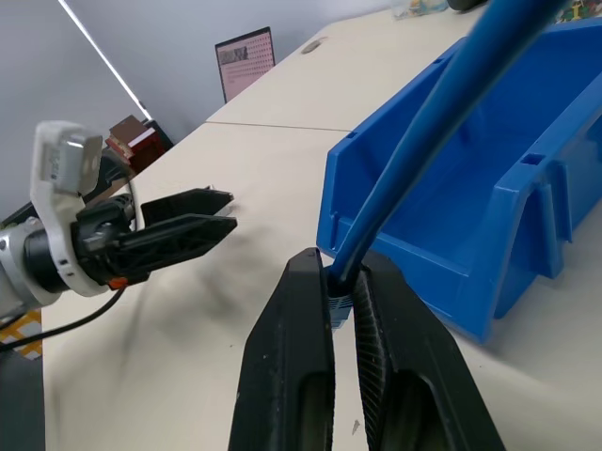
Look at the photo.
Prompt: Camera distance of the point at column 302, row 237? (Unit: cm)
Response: approx. 30.8 centimeters

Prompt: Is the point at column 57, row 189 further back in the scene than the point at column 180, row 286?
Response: no

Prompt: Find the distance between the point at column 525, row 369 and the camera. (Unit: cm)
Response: approx. 16.3 centimeters

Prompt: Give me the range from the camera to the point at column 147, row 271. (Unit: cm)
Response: approx. 25.2 centimeters

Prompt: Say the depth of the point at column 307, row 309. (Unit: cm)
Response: approx. 6.9 centimeters

